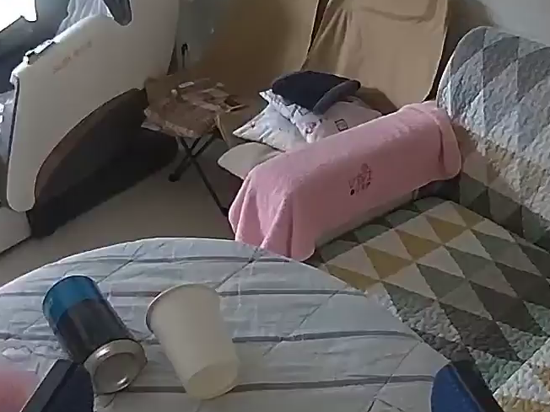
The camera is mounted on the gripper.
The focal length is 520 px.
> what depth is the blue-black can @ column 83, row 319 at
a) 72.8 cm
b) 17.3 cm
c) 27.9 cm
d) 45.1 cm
d) 45.1 cm
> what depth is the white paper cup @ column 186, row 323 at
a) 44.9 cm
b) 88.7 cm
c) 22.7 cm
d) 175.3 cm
a) 44.9 cm
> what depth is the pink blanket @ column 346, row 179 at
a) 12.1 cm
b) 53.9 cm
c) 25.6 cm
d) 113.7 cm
d) 113.7 cm
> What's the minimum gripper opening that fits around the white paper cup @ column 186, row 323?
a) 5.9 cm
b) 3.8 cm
a) 5.9 cm
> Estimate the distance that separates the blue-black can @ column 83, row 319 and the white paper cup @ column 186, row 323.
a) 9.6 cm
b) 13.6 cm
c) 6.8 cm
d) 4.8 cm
a) 9.6 cm
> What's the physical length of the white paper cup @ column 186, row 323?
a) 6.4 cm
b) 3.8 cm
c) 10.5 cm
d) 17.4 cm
c) 10.5 cm
